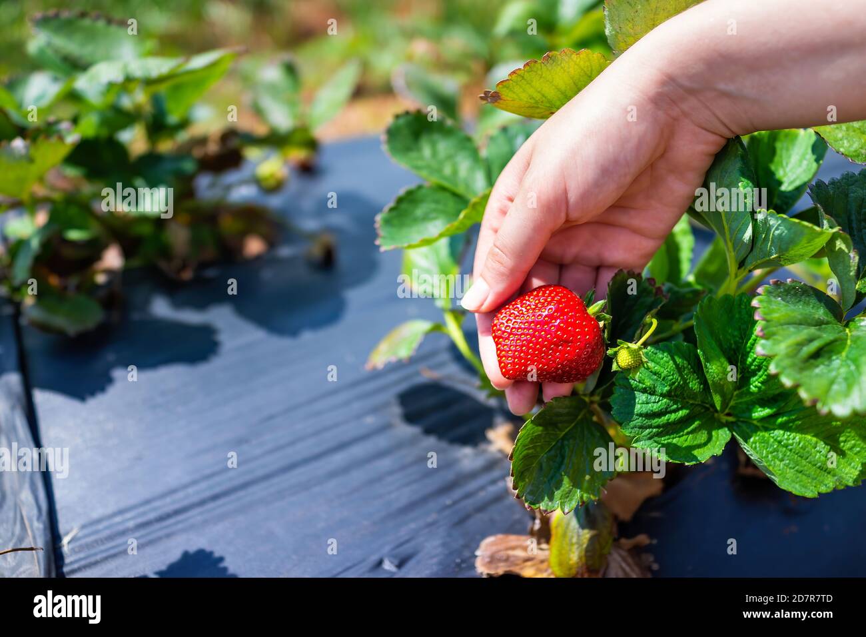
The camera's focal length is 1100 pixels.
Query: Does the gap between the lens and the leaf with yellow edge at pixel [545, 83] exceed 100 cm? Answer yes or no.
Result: No.
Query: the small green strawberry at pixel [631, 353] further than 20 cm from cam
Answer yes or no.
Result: Yes.
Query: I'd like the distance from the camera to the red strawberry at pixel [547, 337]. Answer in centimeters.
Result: 45.2 cm.
